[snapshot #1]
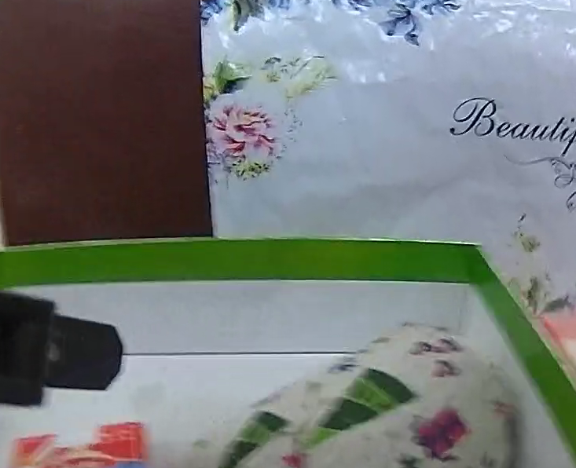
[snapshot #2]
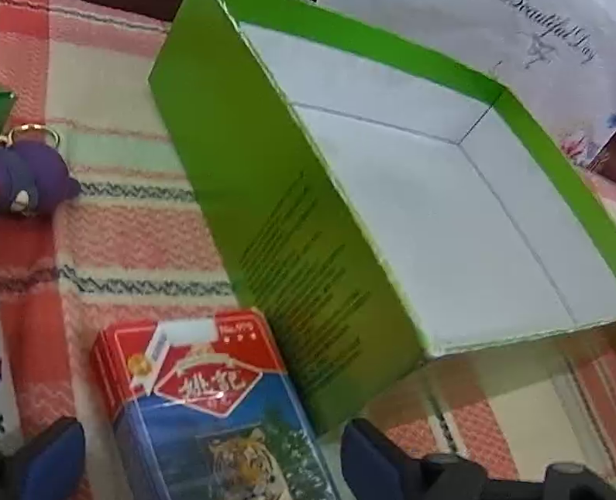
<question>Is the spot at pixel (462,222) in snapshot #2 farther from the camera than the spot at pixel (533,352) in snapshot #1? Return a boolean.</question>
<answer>true</answer>
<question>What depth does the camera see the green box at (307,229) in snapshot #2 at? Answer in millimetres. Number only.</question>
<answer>189</answer>
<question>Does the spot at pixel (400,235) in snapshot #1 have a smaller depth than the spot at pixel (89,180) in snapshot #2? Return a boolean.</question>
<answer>false</answer>
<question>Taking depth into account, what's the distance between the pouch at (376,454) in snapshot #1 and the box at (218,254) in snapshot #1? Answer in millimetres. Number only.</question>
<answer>149</answer>
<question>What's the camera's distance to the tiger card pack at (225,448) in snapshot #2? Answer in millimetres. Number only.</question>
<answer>150</answer>
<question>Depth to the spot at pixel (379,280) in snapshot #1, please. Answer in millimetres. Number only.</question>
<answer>291</answer>
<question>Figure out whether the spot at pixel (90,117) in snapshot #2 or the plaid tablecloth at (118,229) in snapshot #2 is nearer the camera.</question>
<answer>plaid tablecloth at (118,229) in snapshot #2</answer>
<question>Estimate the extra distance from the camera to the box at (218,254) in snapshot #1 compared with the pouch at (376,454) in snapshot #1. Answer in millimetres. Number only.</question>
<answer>121</answer>
